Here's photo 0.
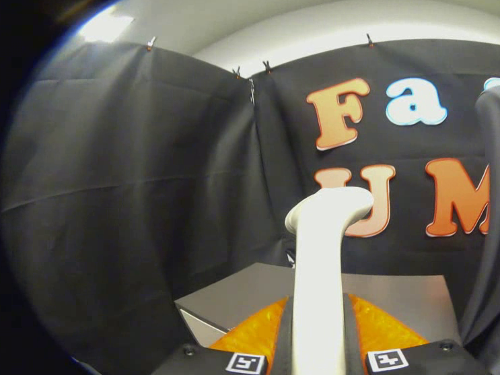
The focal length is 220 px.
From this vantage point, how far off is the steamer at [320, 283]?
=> About 110mm.
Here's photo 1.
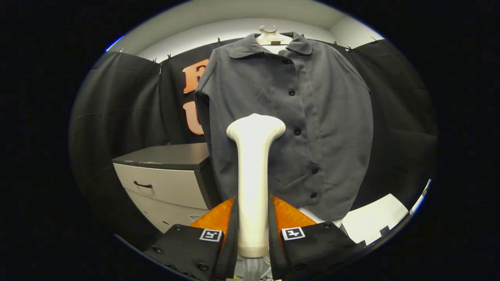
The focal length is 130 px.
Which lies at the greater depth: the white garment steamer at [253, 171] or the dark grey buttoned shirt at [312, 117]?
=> The dark grey buttoned shirt.
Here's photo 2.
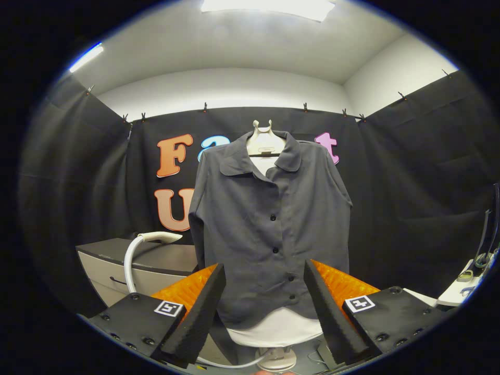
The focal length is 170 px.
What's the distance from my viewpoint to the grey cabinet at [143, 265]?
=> About 385mm.
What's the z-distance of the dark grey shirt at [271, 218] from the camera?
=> About 434mm.
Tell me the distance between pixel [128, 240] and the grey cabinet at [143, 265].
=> About 410mm.
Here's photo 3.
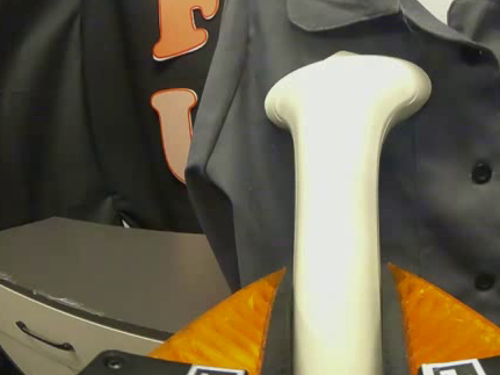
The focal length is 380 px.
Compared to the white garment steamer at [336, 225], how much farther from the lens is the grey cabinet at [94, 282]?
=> About 327mm.
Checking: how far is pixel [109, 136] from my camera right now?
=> About 1209mm.
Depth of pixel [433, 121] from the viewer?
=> About 241mm.
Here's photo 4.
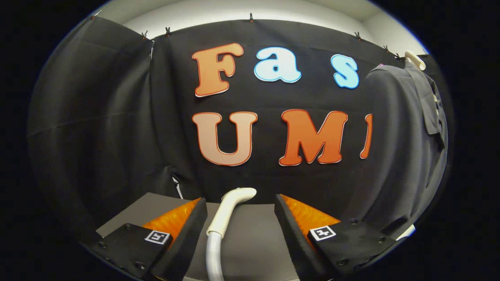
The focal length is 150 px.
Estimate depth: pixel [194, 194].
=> About 901mm.
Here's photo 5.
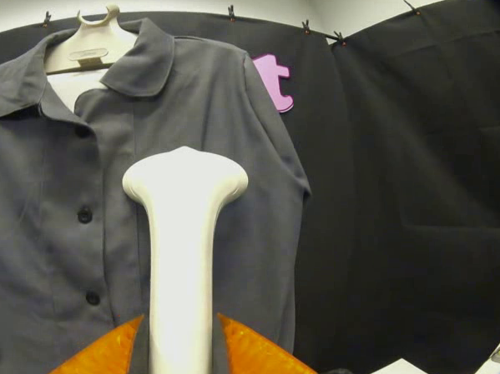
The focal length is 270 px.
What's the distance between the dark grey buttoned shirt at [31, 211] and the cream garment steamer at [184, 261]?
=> About 198mm.
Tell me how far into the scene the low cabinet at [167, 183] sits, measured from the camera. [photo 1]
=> About 305mm.
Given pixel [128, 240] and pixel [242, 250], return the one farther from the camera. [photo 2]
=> Pixel [128, 240].
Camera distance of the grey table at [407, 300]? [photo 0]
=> About 274mm.
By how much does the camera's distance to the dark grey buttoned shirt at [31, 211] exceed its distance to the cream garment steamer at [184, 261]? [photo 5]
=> About 77mm.
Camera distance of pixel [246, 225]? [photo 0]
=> About 986mm.
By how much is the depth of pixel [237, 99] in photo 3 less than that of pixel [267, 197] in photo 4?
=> 543mm.
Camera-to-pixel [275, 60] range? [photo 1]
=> About 241mm.
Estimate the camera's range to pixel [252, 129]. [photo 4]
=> About 764mm.
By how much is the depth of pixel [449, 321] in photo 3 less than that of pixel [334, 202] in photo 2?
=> 334mm.
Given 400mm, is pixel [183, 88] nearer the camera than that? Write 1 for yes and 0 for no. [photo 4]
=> 0
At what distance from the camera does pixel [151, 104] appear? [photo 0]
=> About 707mm.
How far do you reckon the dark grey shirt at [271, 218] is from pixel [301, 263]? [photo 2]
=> About 162mm.
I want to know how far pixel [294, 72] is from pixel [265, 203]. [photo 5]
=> About 975mm.
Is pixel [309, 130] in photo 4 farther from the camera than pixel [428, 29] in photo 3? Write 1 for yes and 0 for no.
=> 1
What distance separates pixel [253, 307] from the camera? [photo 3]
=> About 123mm.
